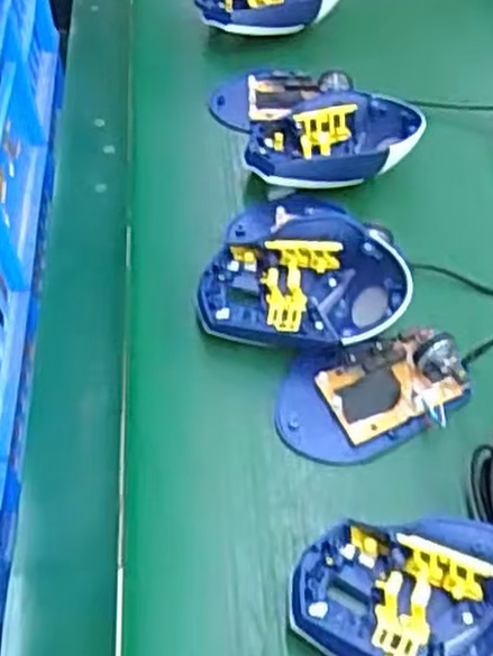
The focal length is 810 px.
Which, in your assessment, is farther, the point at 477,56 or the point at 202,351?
the point at 477,56

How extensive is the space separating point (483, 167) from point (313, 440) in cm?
27.1

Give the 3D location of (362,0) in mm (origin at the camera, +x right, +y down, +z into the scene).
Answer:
(112, -319, 754)

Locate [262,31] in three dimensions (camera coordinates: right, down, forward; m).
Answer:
(0.012, -0.239, 0.633)

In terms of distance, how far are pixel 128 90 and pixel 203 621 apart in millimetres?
372

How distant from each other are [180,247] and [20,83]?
0.557ft

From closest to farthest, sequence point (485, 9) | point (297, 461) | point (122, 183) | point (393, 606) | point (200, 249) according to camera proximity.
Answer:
point (393, 606) → point (297, 461) → point (200, 249) → point (122, 183) → point (485, 9)

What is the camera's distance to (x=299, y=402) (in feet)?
1.48

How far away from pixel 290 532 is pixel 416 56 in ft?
1.89

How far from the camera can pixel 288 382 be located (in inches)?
17.96

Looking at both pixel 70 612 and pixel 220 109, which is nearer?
pixel 70 612

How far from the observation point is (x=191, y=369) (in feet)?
1.53

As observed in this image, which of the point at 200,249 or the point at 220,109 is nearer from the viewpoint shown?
the point at 200,249

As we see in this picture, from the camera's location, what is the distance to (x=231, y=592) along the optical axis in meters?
0.40

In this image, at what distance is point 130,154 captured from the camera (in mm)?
569

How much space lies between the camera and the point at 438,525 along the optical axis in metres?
0.38

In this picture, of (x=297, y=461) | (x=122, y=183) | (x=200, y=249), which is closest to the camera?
(x=297, y=461)

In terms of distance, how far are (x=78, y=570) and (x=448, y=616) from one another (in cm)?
17.1

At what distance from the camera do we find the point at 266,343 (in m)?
0.47

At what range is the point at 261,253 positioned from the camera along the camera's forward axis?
0.48 m

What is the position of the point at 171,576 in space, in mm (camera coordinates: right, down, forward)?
(-35, 117, 410)

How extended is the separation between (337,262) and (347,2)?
39.7 cm

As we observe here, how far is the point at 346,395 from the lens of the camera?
45.0 cm
